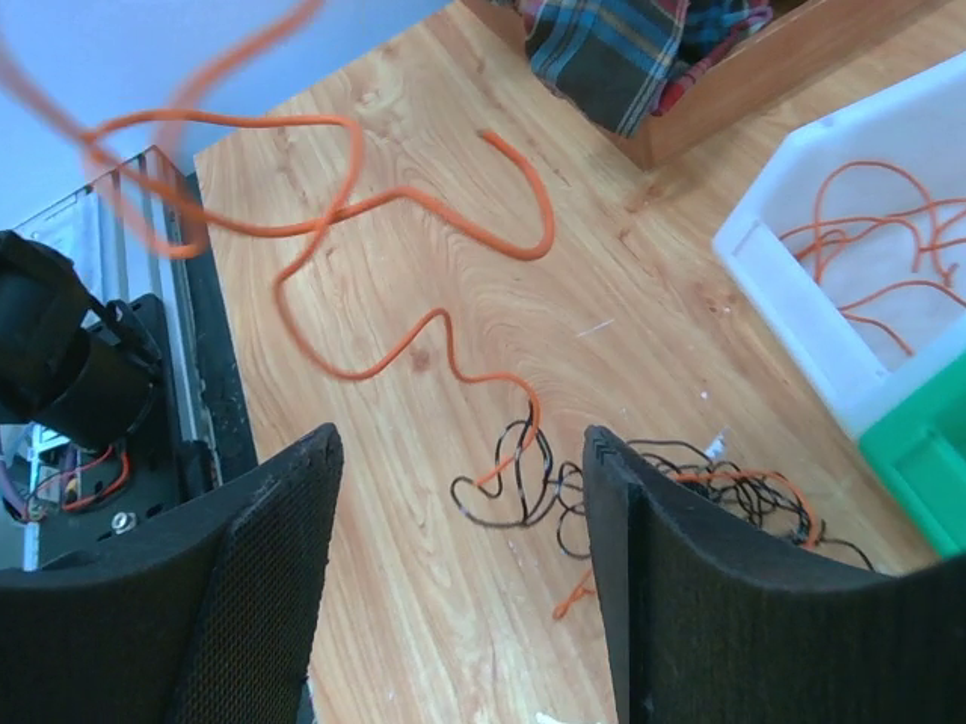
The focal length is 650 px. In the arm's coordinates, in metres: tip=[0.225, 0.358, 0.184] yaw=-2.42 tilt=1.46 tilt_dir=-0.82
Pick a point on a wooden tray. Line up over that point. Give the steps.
Wooden tray: pixel (817, 30)
Where the gripper would land: (589, 610)
Gap right in the picture ~ 0.170 m
Gap up in the picture ~ 0.305 m
Picture right, in the arm's axes = (cos(yaw), sin(yaw)) = (cos(-2.42), sin(-2.42)) = (-0.751, -0.661)
Picture up, in the arm's axes = (-sin(yaw), cos(yaw)) = (0.661, -0.751)
Move = gap right * picture right + gap up * picture up = 0.170 * (-0.751, -0.661) + 0.305 * (0.661, -0.751) = (0.074, -0.341) m
Goal = tip + move = (0.225, 0.358) + (0.074, -0.341) = (0.299, 0.017) m
Distance to move = sqrt(0.074**2 + (-0.341)**2) = 0.349 m
Lined up to begin with (within 0.02 m)? 0.349 >= 0.02, so no
